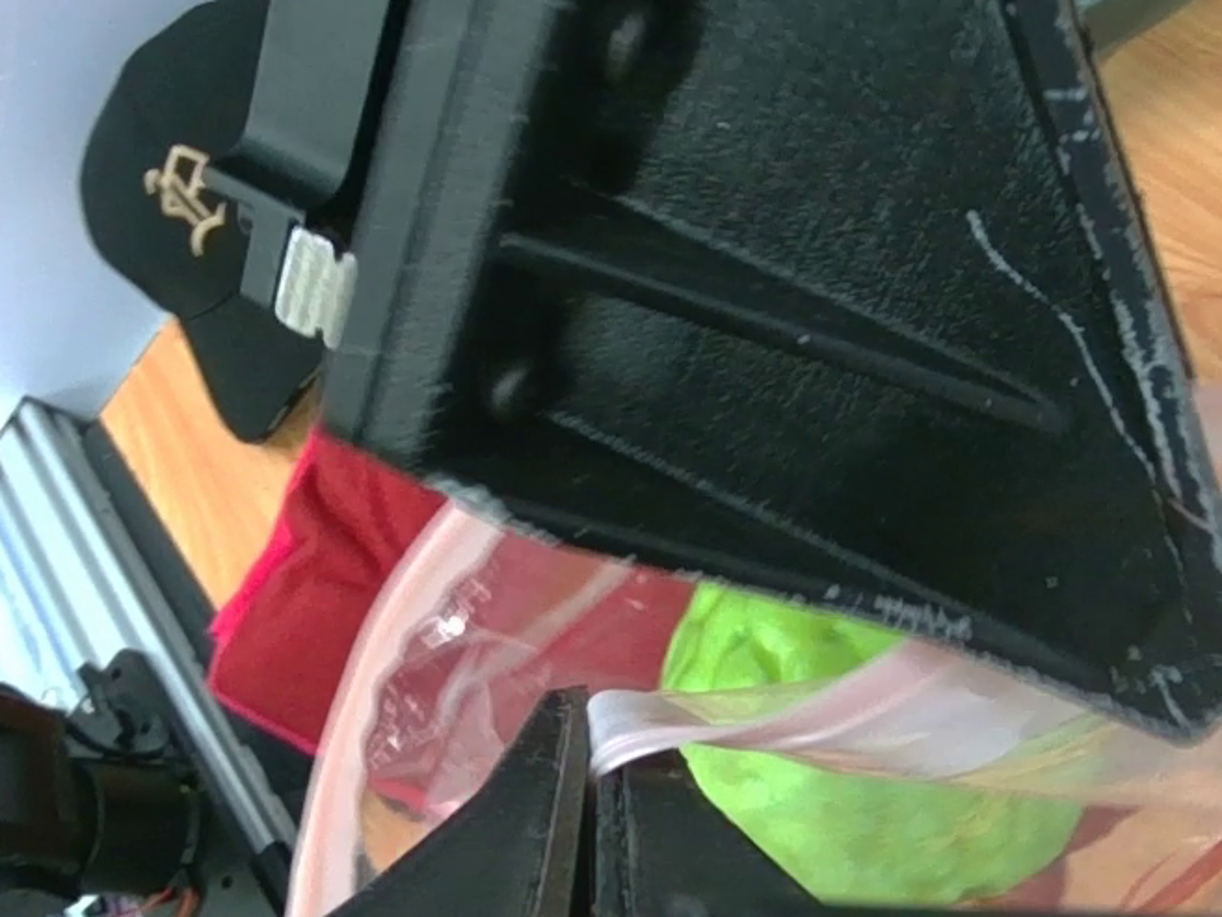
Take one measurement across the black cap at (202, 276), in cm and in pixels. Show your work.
Actual size: about 19.0 cm
Opposite edges: (167, 29), (223, 421)
Size in pixels = sqrt((223 - 167)^2 + (421 - 29)^2) = 396 px
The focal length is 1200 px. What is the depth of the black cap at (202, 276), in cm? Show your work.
Distance from the camera = focal length * actual size / size in pixels = 1200 * 19.0 / 396 = 57.6 cm
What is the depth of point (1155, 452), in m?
0.10
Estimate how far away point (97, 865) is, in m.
0.52
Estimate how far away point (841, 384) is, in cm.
10.5
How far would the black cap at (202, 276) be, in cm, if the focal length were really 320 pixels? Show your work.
Distance from the camera = focal length * actual size / size in pixels = 320 * 19.0 / 396 = 15.4 cm
